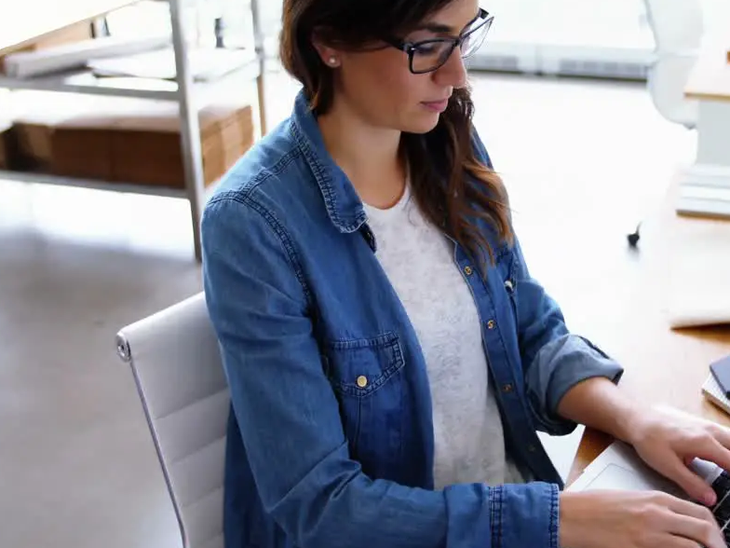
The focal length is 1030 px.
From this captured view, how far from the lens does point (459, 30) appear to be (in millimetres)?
1089

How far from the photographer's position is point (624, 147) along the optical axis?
4.32 m

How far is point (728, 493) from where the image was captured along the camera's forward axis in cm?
106

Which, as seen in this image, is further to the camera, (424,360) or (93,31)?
(93,31)

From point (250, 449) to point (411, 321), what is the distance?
246 mm

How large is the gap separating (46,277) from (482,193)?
8.04 ft

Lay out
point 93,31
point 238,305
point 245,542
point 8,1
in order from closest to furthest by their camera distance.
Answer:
point 238,305
point 245,542
point 8,1
point 93,31

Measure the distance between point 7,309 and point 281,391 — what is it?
242 centimetres

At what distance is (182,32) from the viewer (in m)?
3.21

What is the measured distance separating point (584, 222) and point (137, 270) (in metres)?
1.54

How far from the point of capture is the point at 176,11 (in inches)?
126

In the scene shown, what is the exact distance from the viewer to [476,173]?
1.32 meters

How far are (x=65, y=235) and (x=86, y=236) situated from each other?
0.08 metres

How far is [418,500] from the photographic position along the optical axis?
104 cm

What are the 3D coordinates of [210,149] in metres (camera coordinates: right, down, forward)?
(-0.52, -0.42, 3.56)

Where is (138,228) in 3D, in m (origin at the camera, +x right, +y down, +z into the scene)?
(-0.81, -0.16, 3.78)

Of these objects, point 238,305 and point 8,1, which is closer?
point 238,305

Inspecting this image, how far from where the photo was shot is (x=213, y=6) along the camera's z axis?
397cm

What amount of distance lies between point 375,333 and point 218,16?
2.91m

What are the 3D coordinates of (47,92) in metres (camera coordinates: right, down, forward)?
(-1.25, -0.71, 4.16)

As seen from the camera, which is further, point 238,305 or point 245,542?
point 245,542

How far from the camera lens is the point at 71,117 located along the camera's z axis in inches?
143

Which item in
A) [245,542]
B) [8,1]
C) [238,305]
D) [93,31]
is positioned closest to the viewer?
[238,305]
